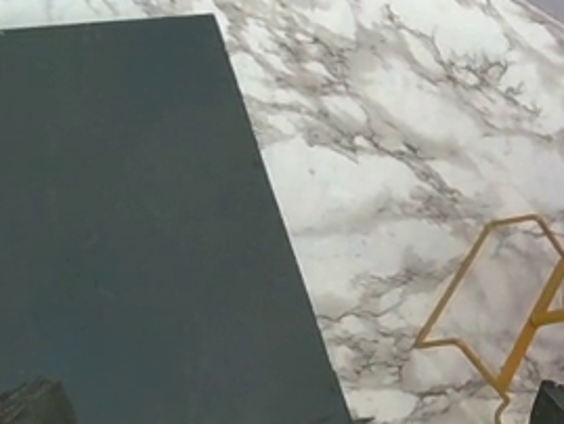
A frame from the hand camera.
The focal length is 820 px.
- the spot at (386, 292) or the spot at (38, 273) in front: the spot at (38, 273)
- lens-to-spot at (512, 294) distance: 0.711 m
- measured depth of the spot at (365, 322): 0.612 m
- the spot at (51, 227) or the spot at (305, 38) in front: the spot at (51, 227)
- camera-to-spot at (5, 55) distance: 0.464 m
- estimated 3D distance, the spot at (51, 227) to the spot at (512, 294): 0.422 m
